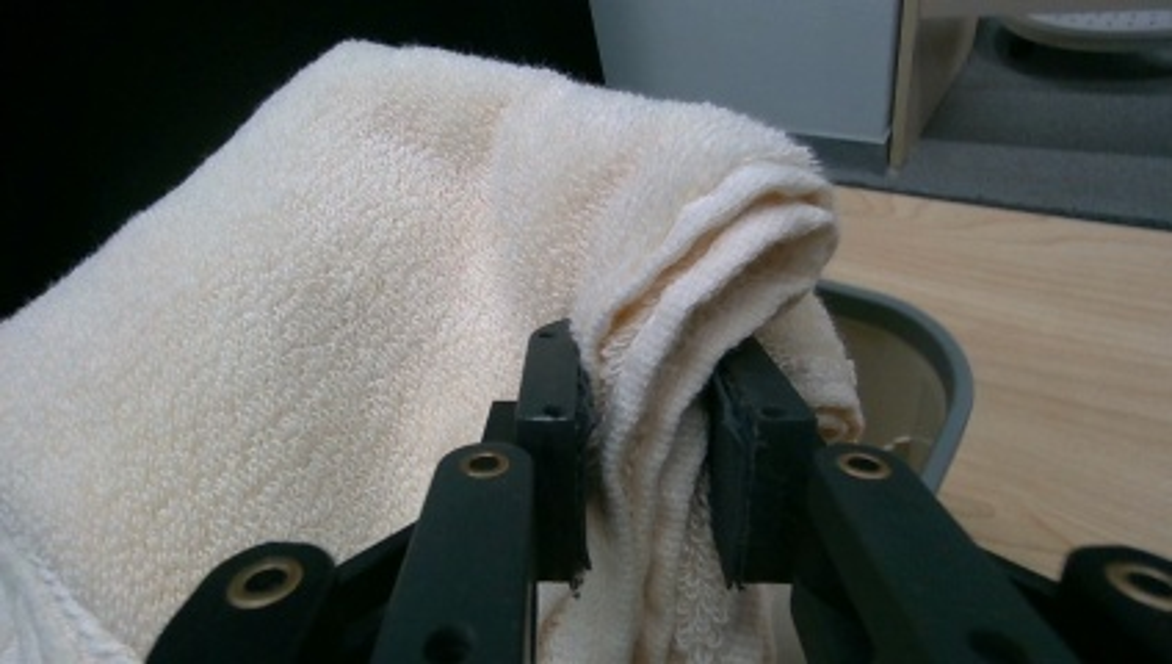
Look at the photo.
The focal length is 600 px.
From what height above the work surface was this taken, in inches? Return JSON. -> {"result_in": 9.1}
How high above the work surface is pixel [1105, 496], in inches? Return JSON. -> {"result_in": 0.0}
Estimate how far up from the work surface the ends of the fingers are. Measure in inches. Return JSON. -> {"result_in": 5.8}
